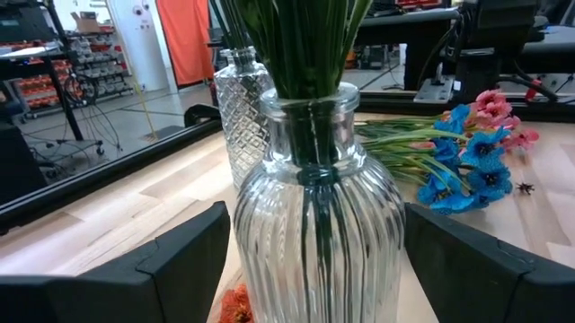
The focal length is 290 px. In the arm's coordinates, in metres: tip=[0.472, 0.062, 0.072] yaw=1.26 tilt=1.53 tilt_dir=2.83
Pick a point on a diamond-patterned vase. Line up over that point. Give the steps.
Diamond-patterned vase: at (243, 81)
Spot straight below the gripper: below the picture
Gap right in the picture ~ -0.047 m
Gap up in the picture ~ 0.153 m
Picture right, in the arm's axes = (cos(yaw), sin(yaw)) = (cos(1.26), sin(1.26)) = (0.306, 0.952)
Picture up, in the arm's axes = (-sin(yaw), cos(yaw)) = (-0.952, 0.306)
Move = gap right * picture right + gap up * picture up = -0.047 * (0.306, 0.952) + 0.153 * (-0.952, 0.306) = (-0.160, 0.002) m
Target = tip + move = (0.472, 0.062) + (-0.160, 0.002) = (0.312, 0.064) m
Length of the move = sqrt((-0.160)**2 + 0.002**2) = 0.160 m
Lined up to begin with (within 0.02 m)? 0.160 >= 0.02, so no
